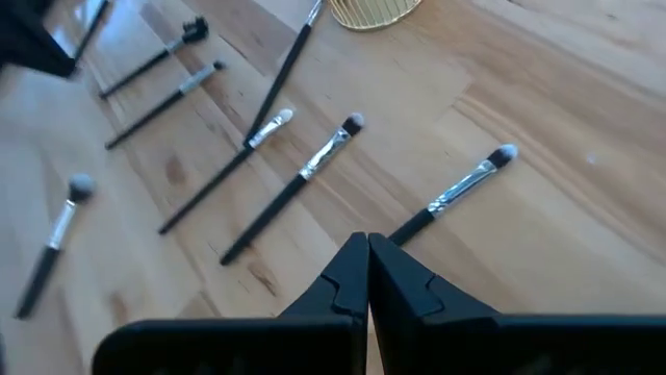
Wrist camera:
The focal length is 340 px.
Determine the distance from the surface at (172, 22) to the surface at (443, 238). Give it in cm.
34.4
Determine the distance from the surface at (201, 303) to the surface at (444, 48). Give it in cm.
23.2
Determine the distance from the surface at (174, 111) to the surface at (444, 98). Give it in cm.
23.5
